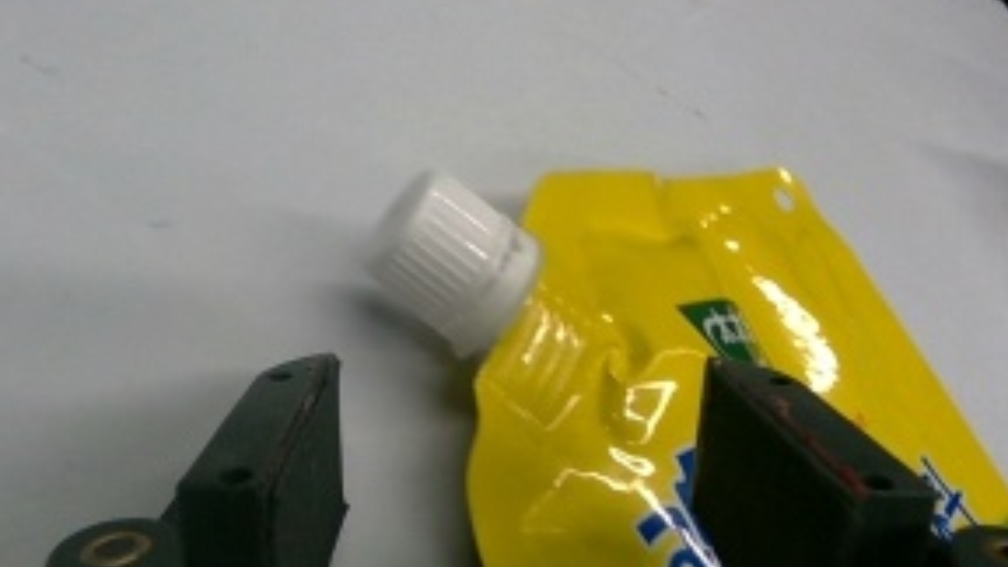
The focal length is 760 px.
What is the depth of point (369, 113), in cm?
15.6
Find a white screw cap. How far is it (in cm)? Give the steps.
Location: (449, 257)
Opposite edges: (412, 310), (495, 211)
Size in the image = sqrt((495 - 412)**2 + (310 - 211)**2) = 129 px
Physical size ~ 2.0 cm
Depth = focal length * physical size / size in the image = 760 * 2.0 / 129 = 11.8 cm
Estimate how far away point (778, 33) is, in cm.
29.0
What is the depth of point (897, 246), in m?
0.249
